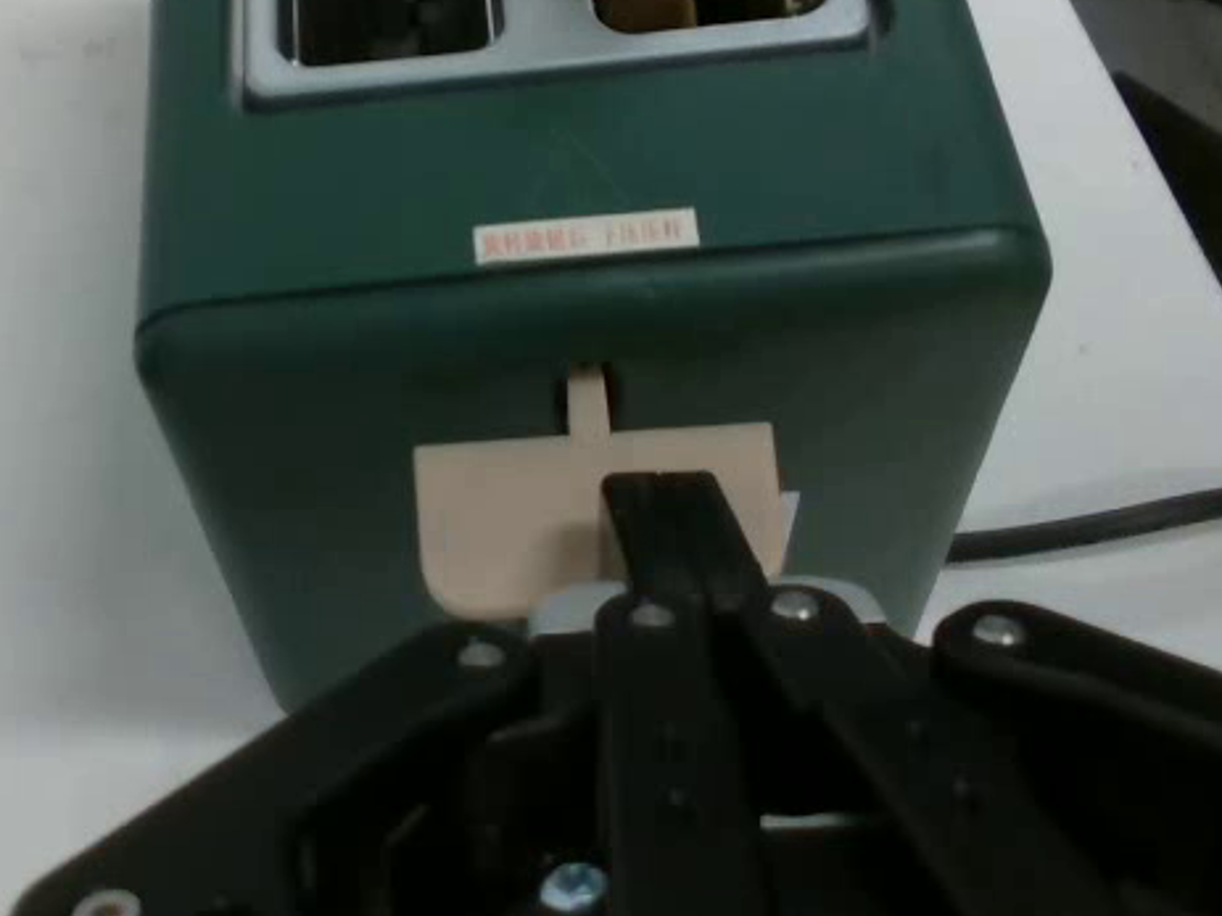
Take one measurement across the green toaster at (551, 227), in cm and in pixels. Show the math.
Physical size ≈ 12.5 cm
Edges: (143, 227), (1038, 227)
Apparent size = 1038 − 143 = 895 px
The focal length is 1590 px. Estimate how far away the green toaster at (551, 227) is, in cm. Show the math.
Distance = focal length × physical size / apparent size = 1590 × 12.5 / 895 = 22.2 cm
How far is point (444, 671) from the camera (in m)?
0.143
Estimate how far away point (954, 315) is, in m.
0.221
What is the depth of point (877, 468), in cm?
25.6
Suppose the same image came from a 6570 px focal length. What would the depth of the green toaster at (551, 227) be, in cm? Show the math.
Distance = focal length × physical size / apparent size = 6570 × 12.5 / 895 = 91.8 cm
